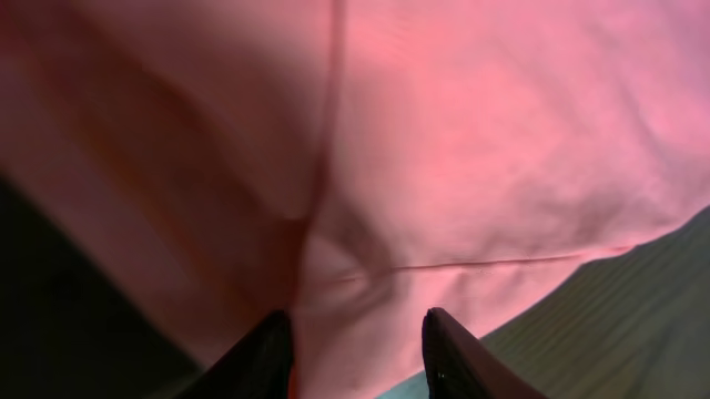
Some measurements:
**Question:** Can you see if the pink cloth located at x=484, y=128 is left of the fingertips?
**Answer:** no

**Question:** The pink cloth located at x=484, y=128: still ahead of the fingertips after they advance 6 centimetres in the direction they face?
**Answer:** no

